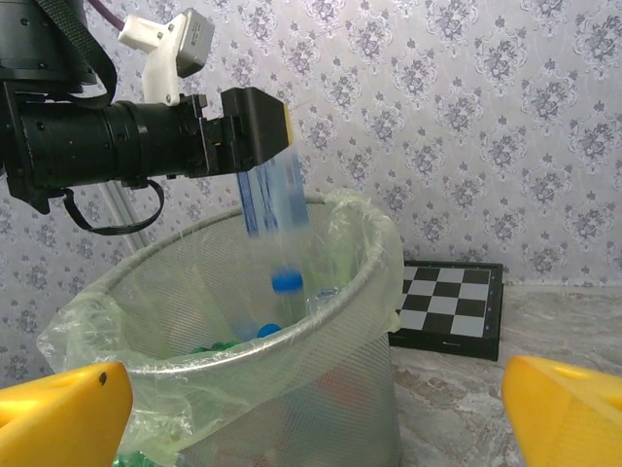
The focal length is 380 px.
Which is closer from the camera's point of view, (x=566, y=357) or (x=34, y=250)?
(x=566, y=357)

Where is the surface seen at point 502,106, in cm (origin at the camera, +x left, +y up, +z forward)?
(-27.4, 18.3, 54.2)

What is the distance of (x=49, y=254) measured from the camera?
2.568 ft

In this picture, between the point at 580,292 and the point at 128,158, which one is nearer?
the point at 128,158

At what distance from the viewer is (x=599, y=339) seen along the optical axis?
0.50 metres

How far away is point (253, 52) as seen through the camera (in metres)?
0.64

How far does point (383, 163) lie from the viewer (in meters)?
0.65

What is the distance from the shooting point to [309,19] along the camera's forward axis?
581 millimetres

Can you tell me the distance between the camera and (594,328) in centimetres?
52.2

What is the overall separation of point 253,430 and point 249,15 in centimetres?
60.7

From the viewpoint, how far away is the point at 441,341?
1.758 feet

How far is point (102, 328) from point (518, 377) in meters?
0.29

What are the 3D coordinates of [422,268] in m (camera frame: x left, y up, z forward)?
(-0.196, -0.061, 0.676)

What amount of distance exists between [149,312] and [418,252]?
48.9 centimetres

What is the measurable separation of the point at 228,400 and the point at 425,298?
1.419 ft

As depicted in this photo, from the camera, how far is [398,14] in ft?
1.75

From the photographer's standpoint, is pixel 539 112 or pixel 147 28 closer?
pixel 147 28

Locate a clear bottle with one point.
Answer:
(274, 208)
